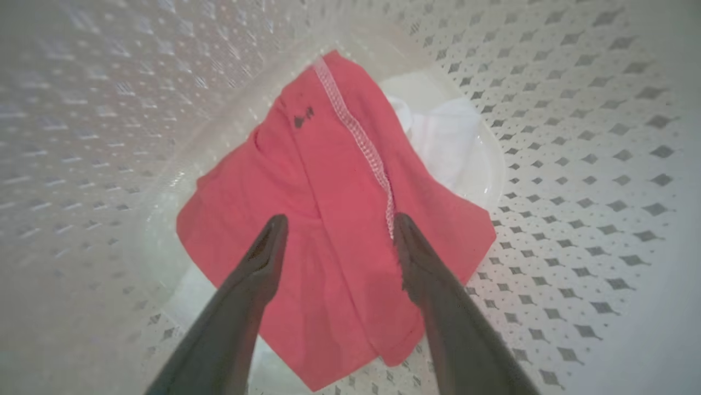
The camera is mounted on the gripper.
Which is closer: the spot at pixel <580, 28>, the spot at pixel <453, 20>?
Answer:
The spot at pixel <580, 28>.
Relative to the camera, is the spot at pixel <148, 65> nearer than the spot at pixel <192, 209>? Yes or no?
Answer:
Yes.
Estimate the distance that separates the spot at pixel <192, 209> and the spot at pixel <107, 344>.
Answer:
8.4 centimeters.
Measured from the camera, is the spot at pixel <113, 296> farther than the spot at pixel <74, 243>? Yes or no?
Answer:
Yes.
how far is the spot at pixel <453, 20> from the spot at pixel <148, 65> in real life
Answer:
14.2 centimeters.
